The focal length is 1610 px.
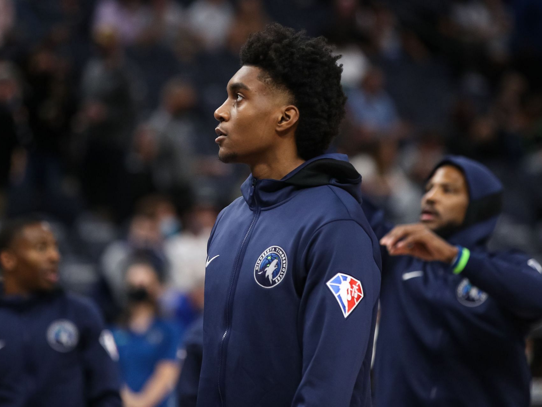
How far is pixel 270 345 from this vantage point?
5008 millimetres

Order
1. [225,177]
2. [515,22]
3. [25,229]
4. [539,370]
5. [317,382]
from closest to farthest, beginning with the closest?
[317,382]
[25,229]
[539,370]
[225,177]
[515,22]

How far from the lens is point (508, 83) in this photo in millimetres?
29048

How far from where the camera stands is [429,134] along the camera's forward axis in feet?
75.1

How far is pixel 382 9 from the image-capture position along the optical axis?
29.5 metres

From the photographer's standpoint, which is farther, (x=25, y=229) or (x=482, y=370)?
(x=25, y=229)

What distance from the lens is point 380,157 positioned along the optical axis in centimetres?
2115

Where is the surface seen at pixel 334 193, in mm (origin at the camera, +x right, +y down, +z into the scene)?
(208, -34, 5251)

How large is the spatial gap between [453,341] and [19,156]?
12402mm

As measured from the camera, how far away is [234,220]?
5.63 m

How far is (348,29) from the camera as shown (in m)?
26.4

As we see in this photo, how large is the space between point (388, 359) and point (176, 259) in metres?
9.55

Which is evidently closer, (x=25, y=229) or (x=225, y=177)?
(x=25, y=229)

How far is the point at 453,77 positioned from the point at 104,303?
15931mm

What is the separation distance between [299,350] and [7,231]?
4879mm

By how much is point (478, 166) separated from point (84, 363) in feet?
8.00

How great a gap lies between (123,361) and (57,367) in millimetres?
5093

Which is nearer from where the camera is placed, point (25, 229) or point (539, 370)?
point (25, 229)

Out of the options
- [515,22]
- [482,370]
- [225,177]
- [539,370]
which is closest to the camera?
[482,370]

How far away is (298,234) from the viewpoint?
16.6 feet

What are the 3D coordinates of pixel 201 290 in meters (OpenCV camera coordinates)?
(-0.66, 0.82, 15.22)

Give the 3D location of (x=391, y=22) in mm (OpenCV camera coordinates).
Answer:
(2255, -3404, 30243)

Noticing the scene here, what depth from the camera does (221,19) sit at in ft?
84.4
